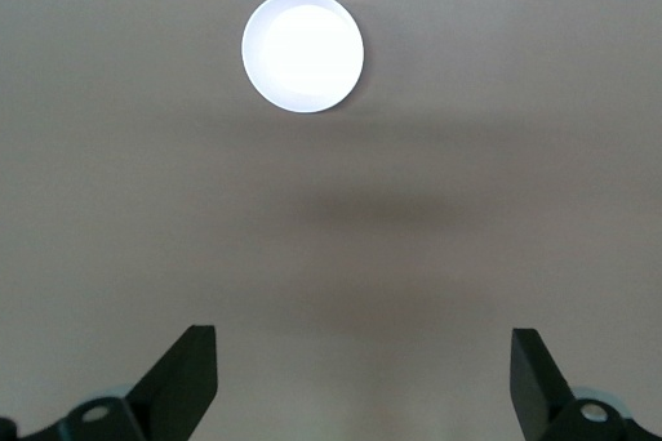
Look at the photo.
In the image seen by the wrist camera, must the arm shift upward or downward to aim at the spot located at <305, 50>? Reply in plain English. -> Up, in the image.
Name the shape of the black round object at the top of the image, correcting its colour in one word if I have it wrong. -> White
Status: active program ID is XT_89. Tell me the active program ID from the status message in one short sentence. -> The active program ID is XT_89.
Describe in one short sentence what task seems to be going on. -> No clear task is visible, as the open gripper isn't holding anything.
How far to go forward till I'm level with the spot located at <305, 50> (centimeters)? Reply in plain English. -> Looks like 38.3 cm.
Which way is the spot located at <305, 50>, left or right of the gripper jaws? Reply in plain English. -> From what I can see, left.
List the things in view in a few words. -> White round object, two black gripper fingers, plain greyish surface
